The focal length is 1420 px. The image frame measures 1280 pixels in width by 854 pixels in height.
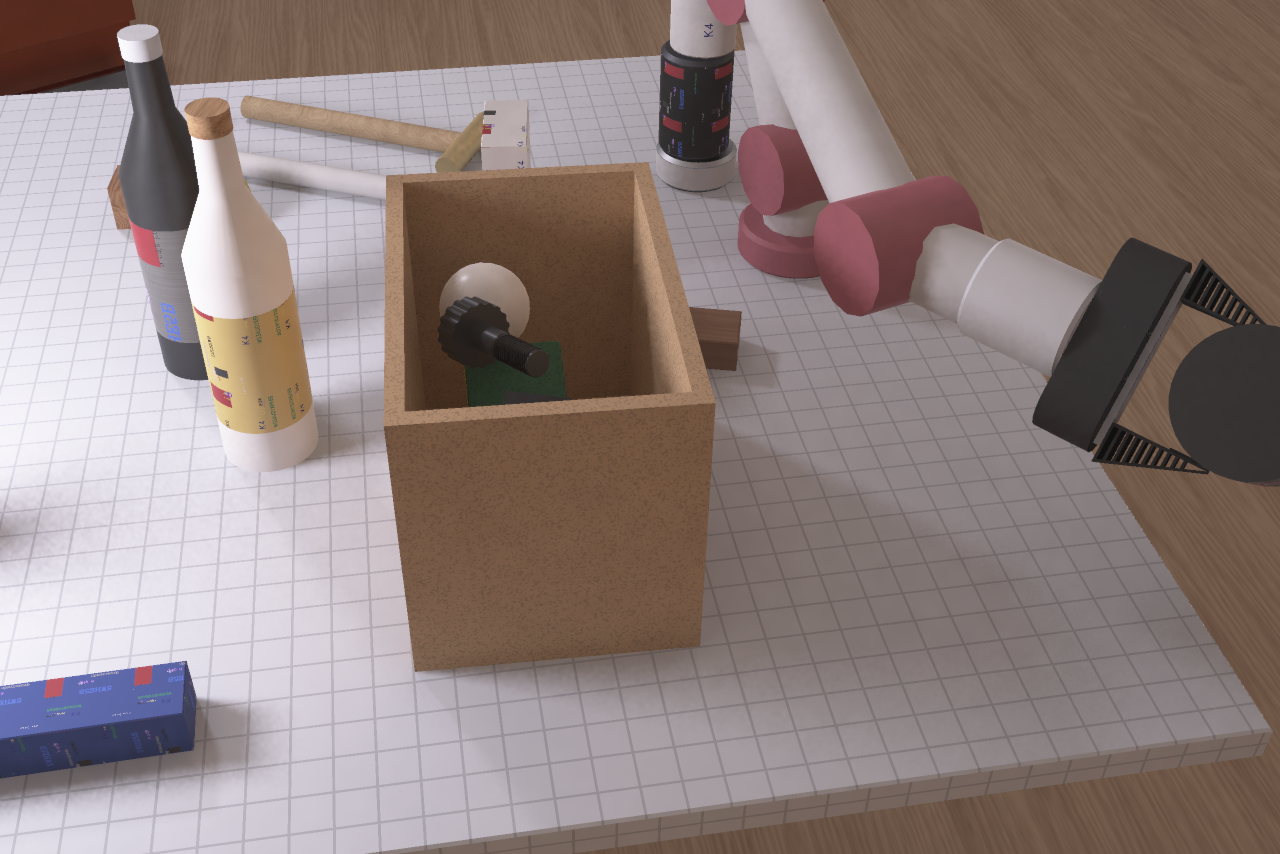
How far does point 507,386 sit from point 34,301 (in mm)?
540

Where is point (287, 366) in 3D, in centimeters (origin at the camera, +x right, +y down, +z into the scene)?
(-27.1, -4.7, 109.5)

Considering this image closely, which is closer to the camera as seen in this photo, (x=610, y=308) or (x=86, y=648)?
(x=86, y=648)

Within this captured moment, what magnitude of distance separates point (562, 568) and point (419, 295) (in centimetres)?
30.2

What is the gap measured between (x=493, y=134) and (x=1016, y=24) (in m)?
2.488

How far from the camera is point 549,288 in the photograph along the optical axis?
114.3cm

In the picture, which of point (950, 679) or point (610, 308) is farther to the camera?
point (610, 308)

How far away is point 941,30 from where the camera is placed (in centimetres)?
334.5

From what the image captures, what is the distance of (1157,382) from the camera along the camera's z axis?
7.559ft

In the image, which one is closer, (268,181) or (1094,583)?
(1094,583)

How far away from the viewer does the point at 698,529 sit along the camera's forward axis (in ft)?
3.064

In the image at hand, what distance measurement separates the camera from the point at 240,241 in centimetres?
102.1

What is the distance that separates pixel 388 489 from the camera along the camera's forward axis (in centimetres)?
112.9

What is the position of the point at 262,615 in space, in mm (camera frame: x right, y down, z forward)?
(-271, 135, 1023)

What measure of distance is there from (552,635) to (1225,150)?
2413 mm

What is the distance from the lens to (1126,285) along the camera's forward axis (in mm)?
946

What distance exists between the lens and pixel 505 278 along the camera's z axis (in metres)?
1.037
